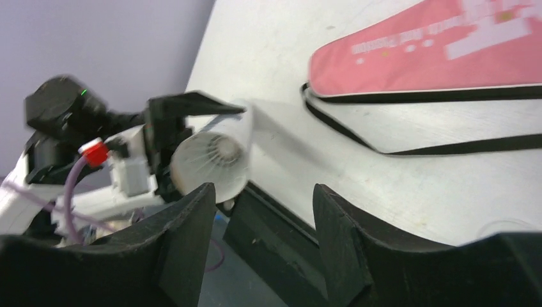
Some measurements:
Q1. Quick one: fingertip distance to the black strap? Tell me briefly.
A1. Distance from the fingertips to the black strap: 0.360 meters.

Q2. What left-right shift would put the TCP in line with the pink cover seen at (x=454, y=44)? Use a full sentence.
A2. The side-to-side move that centers the gripper on the pink cover is 0.256 meters to the right.

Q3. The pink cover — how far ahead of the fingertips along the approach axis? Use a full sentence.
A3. In the pointing direction, the distance still to close between the jaws and the pink cover is 0.270 meters.

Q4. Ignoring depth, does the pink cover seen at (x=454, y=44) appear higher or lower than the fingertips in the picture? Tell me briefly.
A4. In the picture, the pink cover seen at (x=454, y=44) appears higher than the fingertips.

